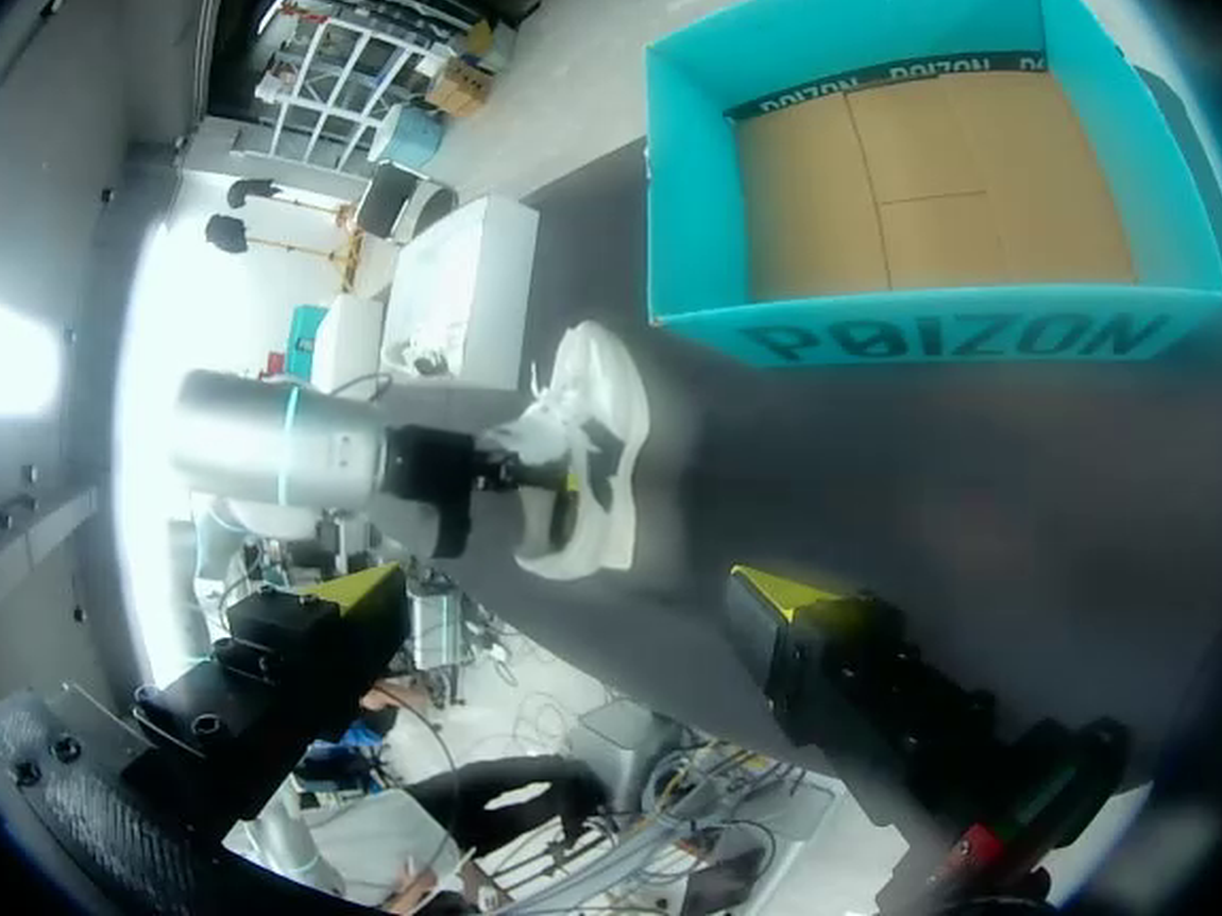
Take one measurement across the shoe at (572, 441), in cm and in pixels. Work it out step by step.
Real span ~ 23.8 cm
Endpoints: (555, 356), (598, 568)
Apparent span = sqrt((598 - 555)**2 + (568 - 356)**2) = 216 px
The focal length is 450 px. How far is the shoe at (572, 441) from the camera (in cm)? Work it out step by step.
Distance from the camera = focal length * real span / apparent span = 450 * 23.8 / 216 = 49.6 cm
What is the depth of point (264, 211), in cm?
347.0
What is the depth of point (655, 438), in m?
0.472
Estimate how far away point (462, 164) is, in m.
2.814
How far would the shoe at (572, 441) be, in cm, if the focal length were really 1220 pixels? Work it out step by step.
Distance from the camera = focal length * real span / apparent span = 1220 * 23.8 / 216 = 134.4 cm
